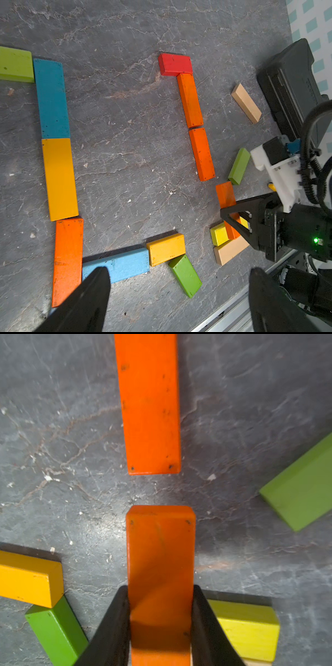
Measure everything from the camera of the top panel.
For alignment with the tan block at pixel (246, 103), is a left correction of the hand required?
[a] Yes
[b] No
[b] No
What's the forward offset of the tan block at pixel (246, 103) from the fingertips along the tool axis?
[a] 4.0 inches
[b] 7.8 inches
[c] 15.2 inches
[c] 15.2 inches
